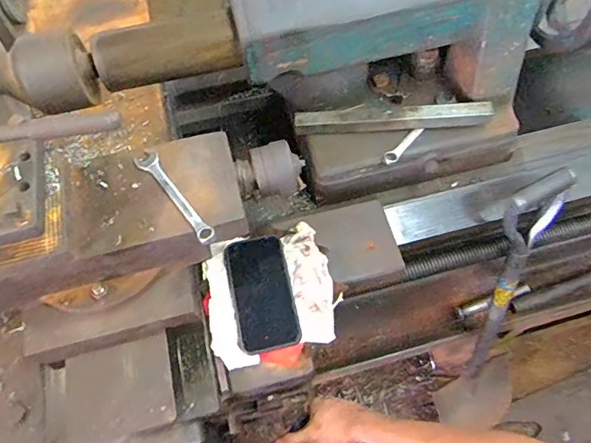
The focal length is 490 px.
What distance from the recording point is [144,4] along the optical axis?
2.940 feet

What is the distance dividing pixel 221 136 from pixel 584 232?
2.418 ft

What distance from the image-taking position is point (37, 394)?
2.124 ft

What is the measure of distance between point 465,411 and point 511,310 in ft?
1.00

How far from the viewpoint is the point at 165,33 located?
24.27 inches

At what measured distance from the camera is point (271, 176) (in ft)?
1.97

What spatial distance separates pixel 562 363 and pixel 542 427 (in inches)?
7.78

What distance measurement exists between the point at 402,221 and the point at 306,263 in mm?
187

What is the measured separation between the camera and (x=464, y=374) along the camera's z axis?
126.2cm

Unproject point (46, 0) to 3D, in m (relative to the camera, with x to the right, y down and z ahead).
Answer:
(-0.448, -0.398, 0.900)

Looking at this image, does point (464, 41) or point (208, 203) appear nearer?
point (208, 203)

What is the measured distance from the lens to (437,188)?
0.83 metres

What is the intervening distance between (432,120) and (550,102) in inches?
18.41

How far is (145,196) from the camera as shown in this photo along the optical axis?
59.8 centimetres

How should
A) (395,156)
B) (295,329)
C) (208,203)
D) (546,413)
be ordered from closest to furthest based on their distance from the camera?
(208,203) → (295,329) → (395,156) → (546,413)

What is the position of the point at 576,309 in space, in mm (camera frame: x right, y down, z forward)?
(714, 225, 1207)

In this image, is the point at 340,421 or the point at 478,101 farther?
the point at 478,101

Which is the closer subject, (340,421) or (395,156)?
(340,421)

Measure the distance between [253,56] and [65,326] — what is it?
0.42 m

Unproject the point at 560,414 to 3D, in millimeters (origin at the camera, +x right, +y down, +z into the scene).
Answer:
(764, 558, 1372)

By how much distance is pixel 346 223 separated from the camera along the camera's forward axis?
2.353ft

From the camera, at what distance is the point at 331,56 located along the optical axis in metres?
0.64

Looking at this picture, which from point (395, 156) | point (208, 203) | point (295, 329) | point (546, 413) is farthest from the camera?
point (546, 413)
